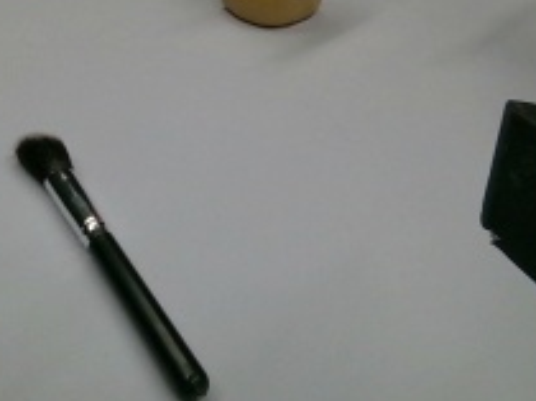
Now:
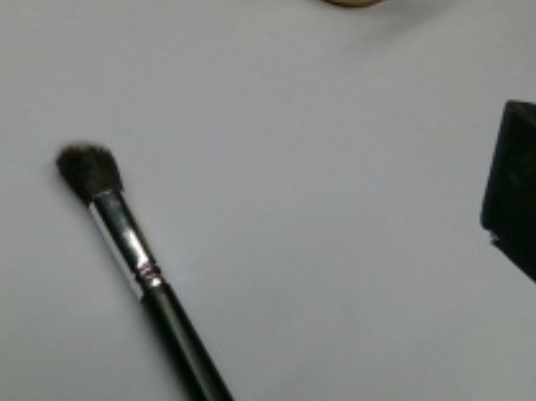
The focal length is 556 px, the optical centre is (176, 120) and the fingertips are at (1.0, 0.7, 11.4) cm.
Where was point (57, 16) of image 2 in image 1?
[14, 43]
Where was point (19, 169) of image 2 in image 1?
out of view
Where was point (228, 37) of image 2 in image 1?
[165, 54]
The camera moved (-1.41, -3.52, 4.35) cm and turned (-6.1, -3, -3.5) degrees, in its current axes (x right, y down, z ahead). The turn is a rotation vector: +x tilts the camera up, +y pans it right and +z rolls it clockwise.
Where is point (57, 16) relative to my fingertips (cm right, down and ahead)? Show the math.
In image 1: (14, 43)
Lens distortion: small
Without the rotation = (14, 43) rotated by (6.1, 3, 3.5) degrees = (49, -26)
Parallax in y = -26 - 16 = -42 px
Pixels from centre = -26 - 120 = -146 px
Depth = (focal length * move down - pixels from centre * move ahead) / parallax = (556 * (-3.52) - (-146) * 4.35) / (-42) = (-1957.12 - (-635.1)) / (-42) = -1322.02 / (-42) = 31.5 cm
Right of the camera = (x - centre x) * depth / focal length = (57 - 176) * 31.5 / 556 = -6.7 cm
Down from the camera = (y - centre y) * depth / focal length = (16 - 120) * 31.5 / 556 = -5.9 cm
Offset = (right, down, depth) - fingertips = (-6.7, -5.9, 31.5) - (1.0, 0.7, 11.4) = (-7.7, -6.6, 20.1) cm
Would closing now pinch that exact spot? no
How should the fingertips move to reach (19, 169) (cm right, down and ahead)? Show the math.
In image 1: out of view, so can't triangulate
Depth by eye ~ 22.9 cm
Right of the camera = (x - centre x) * depth / focal length = (19 - 176) * 22.9 / 556 = -6.5 cm
Down from the camera = (y - centre y) * depth / focal length = (169 - 120) * 22.9 / 556 = 2.0 cm
Offset = (right, down, depth) - fingertips = (-6.5, 2.0, 22.9) - (1.0, 0.7, 11.4) = (-7.5, 1.3, 11.5) cm
Would closing now pinch that exact spot? no
